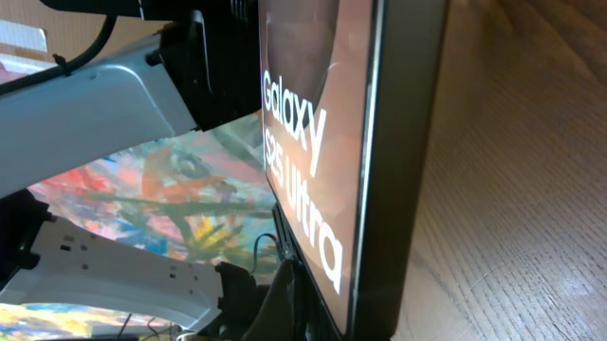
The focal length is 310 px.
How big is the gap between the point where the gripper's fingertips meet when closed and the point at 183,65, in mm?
148

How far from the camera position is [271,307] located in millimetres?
67

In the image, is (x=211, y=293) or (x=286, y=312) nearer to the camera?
(x=286, y=312)

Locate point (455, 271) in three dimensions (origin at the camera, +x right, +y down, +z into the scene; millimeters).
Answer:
(136, 90, 268)

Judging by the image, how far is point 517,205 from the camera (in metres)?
0.230

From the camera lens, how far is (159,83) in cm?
18.5

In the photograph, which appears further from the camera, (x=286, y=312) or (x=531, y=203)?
(x=531, y=203)

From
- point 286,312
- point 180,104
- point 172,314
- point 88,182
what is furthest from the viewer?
point 88,182

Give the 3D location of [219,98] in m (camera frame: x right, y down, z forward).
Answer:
(-0.051, -0.045, 0.195)

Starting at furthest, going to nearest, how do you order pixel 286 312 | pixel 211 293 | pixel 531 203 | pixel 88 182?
pixel 88 182, pixel 211 293, pixel 531 203, pixel 286 312

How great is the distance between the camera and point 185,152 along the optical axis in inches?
36.74

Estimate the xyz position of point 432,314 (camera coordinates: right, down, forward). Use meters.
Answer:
(0.122, 0.135, 0.282)

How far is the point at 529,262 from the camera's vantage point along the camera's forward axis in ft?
0.714

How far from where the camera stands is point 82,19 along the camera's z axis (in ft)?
2.025

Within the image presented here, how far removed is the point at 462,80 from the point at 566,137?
0.105 meters

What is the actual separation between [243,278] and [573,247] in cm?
34.6

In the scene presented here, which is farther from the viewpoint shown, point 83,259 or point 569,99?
point 83,259

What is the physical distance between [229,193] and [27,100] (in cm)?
94.7

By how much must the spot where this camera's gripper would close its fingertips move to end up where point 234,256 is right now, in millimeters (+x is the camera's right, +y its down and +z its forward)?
(-302, 365, 1313)

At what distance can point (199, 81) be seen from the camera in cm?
18.9

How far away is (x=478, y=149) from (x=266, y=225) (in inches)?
43.61

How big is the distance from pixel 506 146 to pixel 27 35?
848mm

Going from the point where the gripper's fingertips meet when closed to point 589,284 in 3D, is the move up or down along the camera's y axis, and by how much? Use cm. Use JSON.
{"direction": "down", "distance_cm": 3.6}

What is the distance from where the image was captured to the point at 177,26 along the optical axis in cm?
18.5

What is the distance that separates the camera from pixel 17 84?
0.589ft

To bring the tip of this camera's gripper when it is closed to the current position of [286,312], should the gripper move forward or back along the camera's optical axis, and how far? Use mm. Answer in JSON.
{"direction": "back", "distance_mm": 29}

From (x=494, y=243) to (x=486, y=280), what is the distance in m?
0.031
